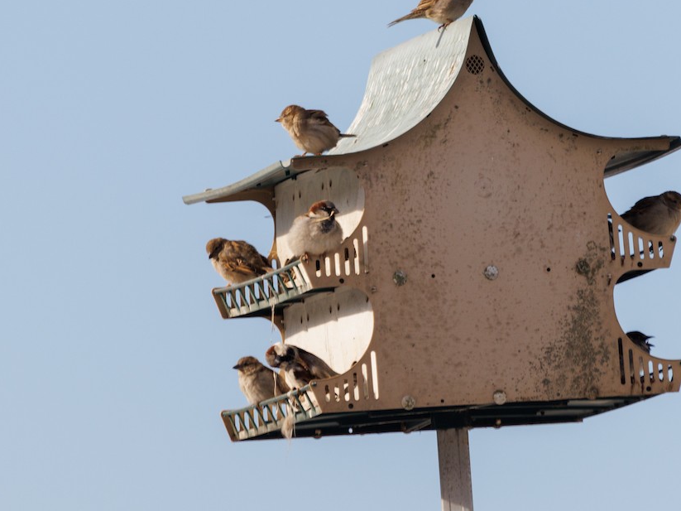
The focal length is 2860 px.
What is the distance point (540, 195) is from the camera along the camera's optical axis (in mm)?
22349

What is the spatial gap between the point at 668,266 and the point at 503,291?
146 centimetres

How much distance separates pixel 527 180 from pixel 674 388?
203 centimetres

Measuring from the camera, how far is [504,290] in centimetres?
2216

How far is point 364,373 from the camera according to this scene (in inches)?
857

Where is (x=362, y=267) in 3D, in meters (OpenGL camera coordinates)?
(0.16, -0.09, -21.83)

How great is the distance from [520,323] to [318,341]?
1888 mm

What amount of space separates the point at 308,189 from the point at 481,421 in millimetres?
2364

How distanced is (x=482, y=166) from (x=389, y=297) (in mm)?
1315

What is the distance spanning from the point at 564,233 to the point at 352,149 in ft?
6.09

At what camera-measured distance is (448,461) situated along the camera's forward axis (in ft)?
76.5

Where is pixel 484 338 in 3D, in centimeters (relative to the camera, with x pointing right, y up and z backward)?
(111, -64, -2204)

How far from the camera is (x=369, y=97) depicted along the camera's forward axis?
78.0 feet

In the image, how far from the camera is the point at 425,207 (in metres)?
22.1

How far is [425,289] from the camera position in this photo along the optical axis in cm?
2196

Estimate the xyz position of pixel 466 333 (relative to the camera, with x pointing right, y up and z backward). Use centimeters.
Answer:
(97, -60, -2201)

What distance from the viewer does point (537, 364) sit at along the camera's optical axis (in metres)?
22.1

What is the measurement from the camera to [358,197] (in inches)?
872
